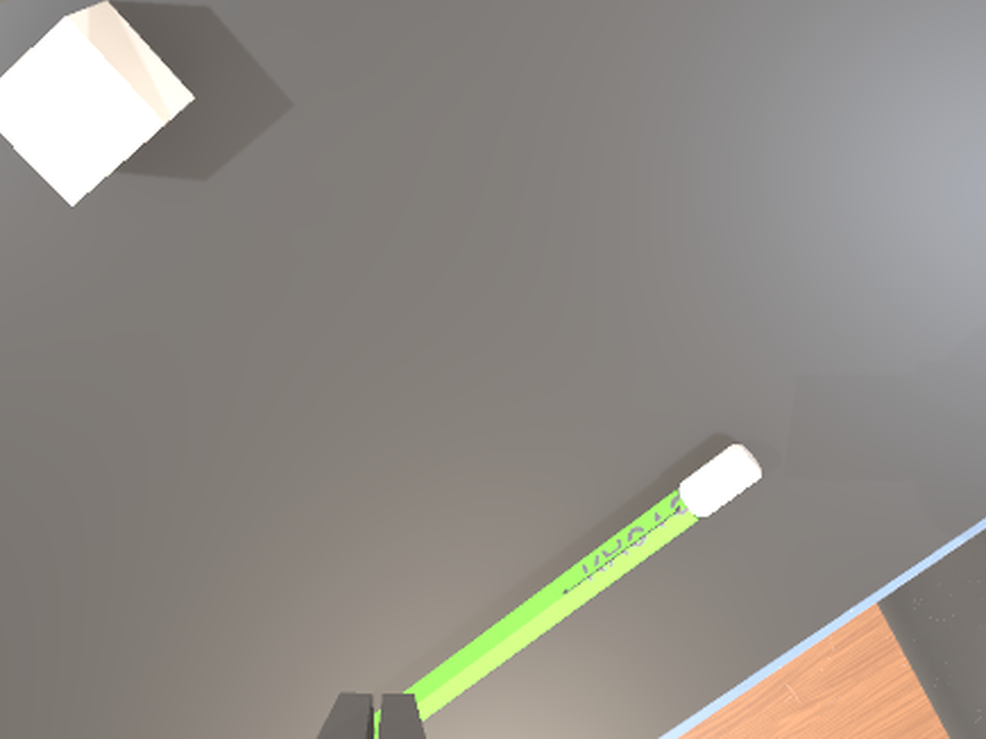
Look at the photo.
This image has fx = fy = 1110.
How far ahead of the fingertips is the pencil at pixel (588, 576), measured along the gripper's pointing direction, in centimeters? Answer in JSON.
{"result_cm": 8.9}
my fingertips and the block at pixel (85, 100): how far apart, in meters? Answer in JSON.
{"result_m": 0.100}
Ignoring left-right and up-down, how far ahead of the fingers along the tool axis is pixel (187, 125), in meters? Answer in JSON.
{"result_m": 0.097}
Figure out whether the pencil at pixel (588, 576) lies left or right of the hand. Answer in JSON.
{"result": "right"}
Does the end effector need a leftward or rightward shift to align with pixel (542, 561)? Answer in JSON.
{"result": "right"}
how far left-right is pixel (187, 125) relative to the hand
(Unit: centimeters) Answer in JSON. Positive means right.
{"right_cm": -3.9}
